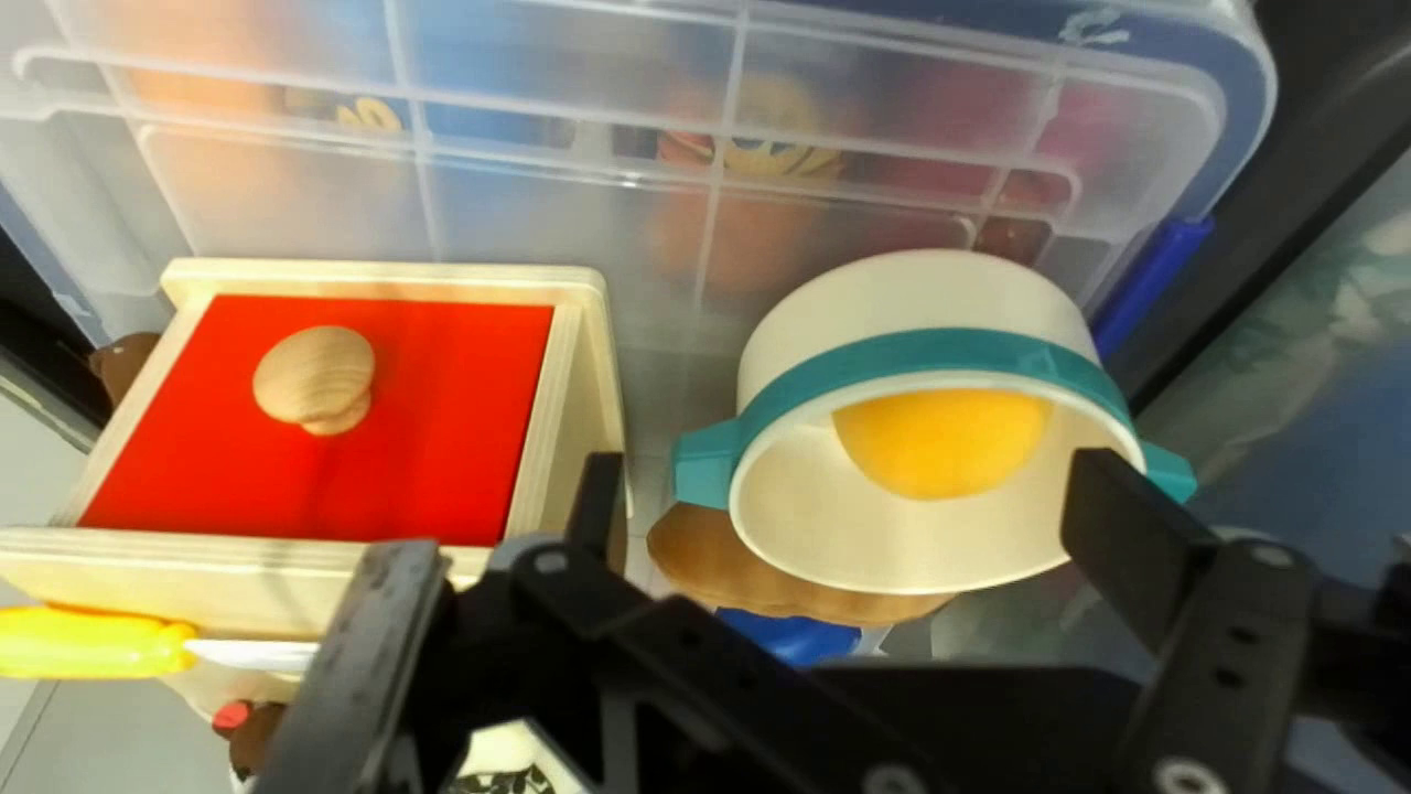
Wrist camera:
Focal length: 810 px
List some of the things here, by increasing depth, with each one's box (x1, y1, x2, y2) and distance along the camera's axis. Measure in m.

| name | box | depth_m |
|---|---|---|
| yellow toy knife | [0, 607, 317, 679] | 0.215 |
| white toy pot | [674, 250, 1195, 594] | 0.222 |
| clear plastic storage bin | [0, 0, 1273, 425] | 0.233 |
| yellow toy food | [833, 389, 1052, 501] | 0.241 |
| wooden box | [0, 259, 624, 639] | 0.243 |
| blue plastic object | [1092, 216, 1215, 358] | 0.245 |
| brown toy | [212, 700, 287, 781] | 0.276 |
| brown toy | [88, 333, 160, 407] | 0.287 |
| brown toy | [647, 504, 954, 627] | 0.315 |

